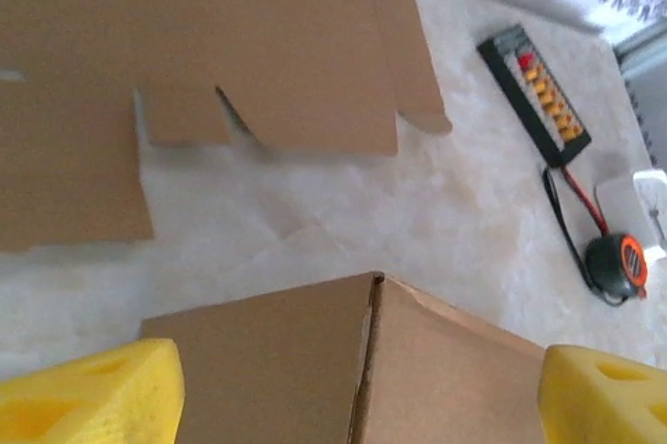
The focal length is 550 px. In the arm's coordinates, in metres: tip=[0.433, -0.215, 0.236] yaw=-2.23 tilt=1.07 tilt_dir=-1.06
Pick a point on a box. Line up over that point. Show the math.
Box: at (327, 382)
Going straight down, the gripper lands at: (88, 419)
Gap right in the image ~ 0.026 m
Gap up in the image ~ 0.005 m
Image right, in the arm's axes = (cos(yaw), sin(yaw)) = (cos(-2.23), sin(-2.23)) = (-0.612, -0.790)
Image up, in the arm's axes = (-sin(yaw), cos(yaw)) = (0.790, -0.612)
Move = gap right * image right + gap up * image up = 0.026 * (-0.612, -0.790) + 0.005 * (0.790, -0.612) = (-0.012, -0.024) m
Target = tip + move = (0.433, -0.215) + (-0.012, -0.024) = (0.421, -0.239) m
Distance to move = sqrt((-0.012)**2 + (-0.024)**2) = 0.027 m
Lined up to begin with (within 0.02 m)? 0.027 >= 0.02, so no
